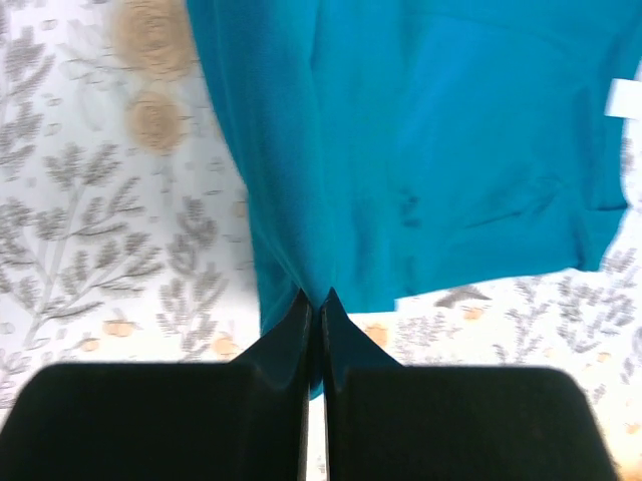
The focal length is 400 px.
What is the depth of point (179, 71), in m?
0.204
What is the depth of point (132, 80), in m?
0.199
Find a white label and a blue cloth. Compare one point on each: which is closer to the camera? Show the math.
White label: at (625, 97), depth ≈ 28.2 cm
Blue cloth: at (424, 145), depth ≈ 25.1 cm
Depths: 25.1 < 28.2
Answer: blue cloth
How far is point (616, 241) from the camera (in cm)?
32.5
